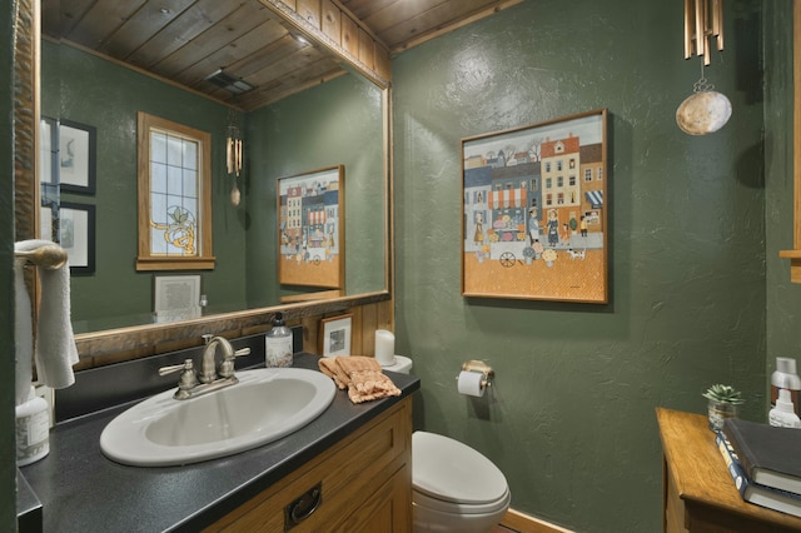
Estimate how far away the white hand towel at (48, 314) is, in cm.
49.8
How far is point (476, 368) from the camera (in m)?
1.662
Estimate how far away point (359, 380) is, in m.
1.114
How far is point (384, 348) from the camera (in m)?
1.774
